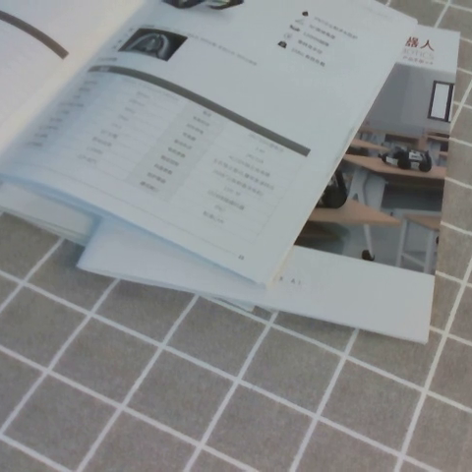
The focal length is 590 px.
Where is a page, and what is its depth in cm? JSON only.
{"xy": [205, 132], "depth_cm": 40.1}
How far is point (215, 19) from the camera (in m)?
0.464
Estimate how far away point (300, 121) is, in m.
0.423
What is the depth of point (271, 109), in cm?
42.3
